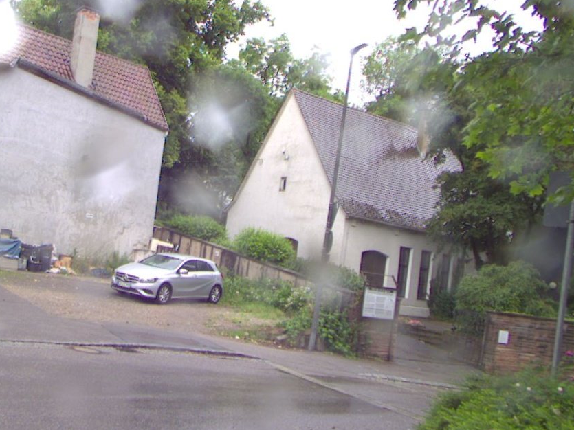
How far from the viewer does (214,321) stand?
60.1 feet

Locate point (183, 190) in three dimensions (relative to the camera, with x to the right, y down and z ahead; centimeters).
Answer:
(-788, -181, 5159)

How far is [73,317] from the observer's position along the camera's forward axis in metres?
14.9

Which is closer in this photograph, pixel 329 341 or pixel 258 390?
pixel 258 390

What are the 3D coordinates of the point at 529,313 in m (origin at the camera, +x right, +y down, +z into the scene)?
(7.47, 3.03, 23.12)

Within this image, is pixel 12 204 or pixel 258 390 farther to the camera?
pixel 12 204

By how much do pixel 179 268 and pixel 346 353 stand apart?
5414mm

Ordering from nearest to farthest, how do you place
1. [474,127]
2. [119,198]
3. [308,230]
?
[474,127] → [119,198] → [308,230]

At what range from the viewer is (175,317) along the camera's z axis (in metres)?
17.8

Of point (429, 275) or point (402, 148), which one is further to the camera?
point (402, 148)

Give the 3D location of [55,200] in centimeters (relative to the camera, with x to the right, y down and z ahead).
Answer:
(-899, -61, 2546)

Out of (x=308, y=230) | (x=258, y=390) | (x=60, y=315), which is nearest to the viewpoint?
(x=258, y=390)

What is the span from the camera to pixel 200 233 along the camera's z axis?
29.5 m

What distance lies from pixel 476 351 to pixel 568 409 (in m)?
18.9

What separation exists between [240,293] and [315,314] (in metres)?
3.78

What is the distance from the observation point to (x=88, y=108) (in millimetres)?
26332

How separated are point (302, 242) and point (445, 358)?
11.3 meters

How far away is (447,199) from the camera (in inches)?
1315

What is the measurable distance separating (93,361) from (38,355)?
3.21ft

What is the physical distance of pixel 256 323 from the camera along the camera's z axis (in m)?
18.9

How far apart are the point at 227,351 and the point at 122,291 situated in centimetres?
621

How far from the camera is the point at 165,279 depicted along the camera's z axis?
19.6 m

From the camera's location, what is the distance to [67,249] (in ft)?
84.6
